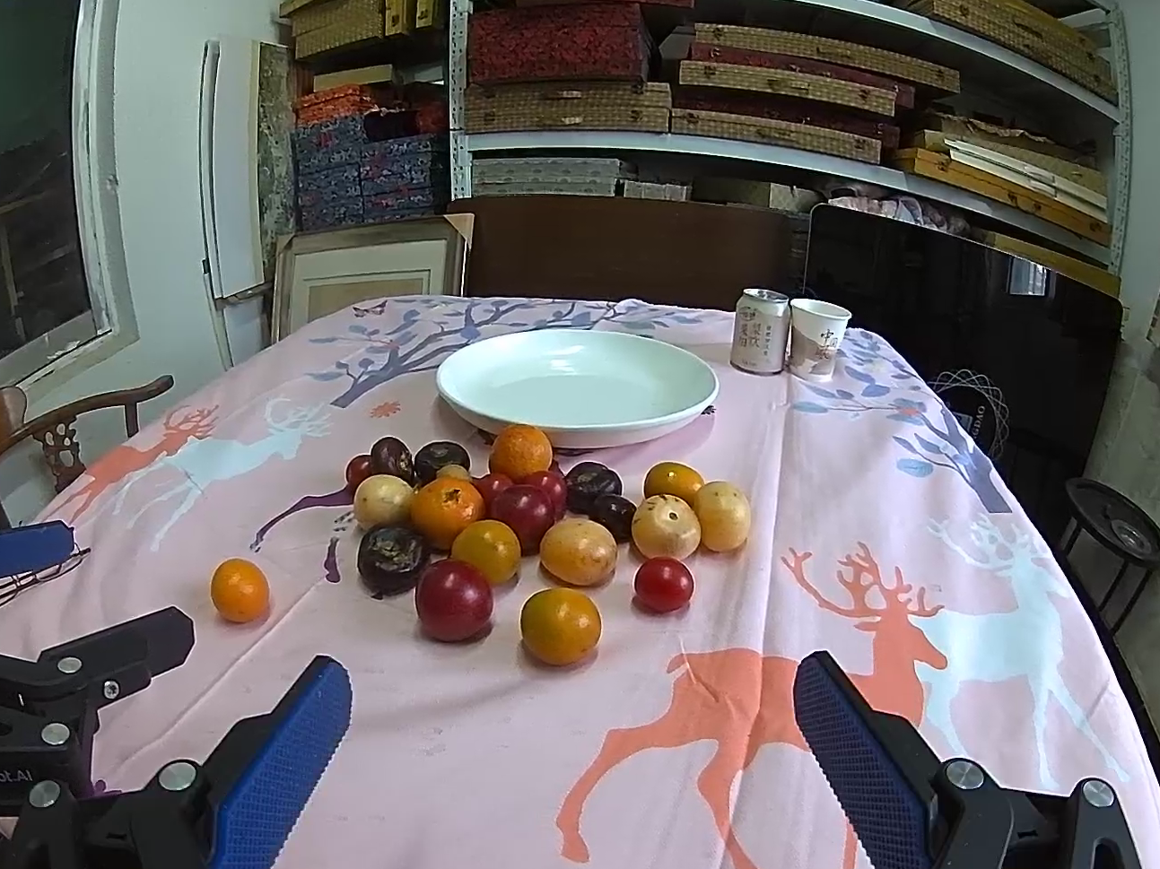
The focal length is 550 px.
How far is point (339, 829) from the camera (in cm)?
17.7
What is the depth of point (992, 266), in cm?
95.4
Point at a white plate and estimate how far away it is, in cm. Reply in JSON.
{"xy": [594, 387], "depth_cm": 53.1}
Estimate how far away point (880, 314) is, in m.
1.108
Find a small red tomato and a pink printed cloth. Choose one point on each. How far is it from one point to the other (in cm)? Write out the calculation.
Small red tomato: at (663, 586), depth ≈ 28.5 cm
Pink printed cloth: at (509, 865), depth ≈ 17.2 cm
Difference across the image ≈ 11.4 cm
Depth difference = 28.5 - 17.2 = 11.3 cm
Straight-line distance = √(difference across the image² + depth difference²) = √(11.4² + 11.3²) = 16.1 cm
